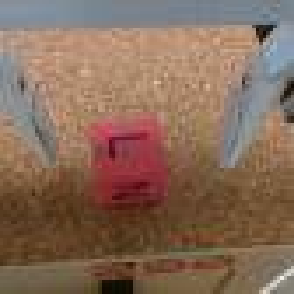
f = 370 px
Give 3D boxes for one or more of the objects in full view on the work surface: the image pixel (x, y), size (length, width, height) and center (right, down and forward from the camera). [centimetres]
- red letter cube: [131, 162]; [3.5, 3.3, 3.5]; [-1.0, 0.9, 19.4] cm

